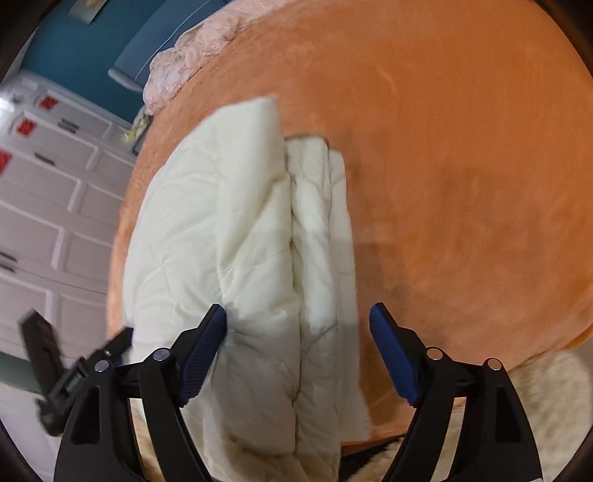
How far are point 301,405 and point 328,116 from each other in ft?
0.816

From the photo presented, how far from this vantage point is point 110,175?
1.240 metres

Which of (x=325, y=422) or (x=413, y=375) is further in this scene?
(x=325, y=422)

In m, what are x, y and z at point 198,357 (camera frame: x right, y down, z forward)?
(-0.039, 0.042, 0.077)

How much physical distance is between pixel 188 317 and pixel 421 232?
154mm

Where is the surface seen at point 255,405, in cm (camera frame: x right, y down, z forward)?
(-2.1, 7.7, 9.2)

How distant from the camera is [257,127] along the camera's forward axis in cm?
13.2

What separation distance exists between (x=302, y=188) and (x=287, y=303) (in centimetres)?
7.4

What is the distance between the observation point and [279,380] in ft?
0.326

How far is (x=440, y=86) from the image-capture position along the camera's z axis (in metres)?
0.145

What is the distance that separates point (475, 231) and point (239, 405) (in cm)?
16.6

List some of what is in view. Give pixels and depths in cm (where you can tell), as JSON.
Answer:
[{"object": "garment", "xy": [229, 222], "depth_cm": 12.4}, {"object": "fluffy pale rug", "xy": [548, 389]}]

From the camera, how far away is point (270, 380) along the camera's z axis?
0.098 meters

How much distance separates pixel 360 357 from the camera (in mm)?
131

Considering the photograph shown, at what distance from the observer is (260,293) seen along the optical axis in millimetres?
114

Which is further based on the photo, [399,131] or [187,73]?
[187,73]

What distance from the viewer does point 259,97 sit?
308 mm

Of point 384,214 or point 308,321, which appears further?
point 384,214
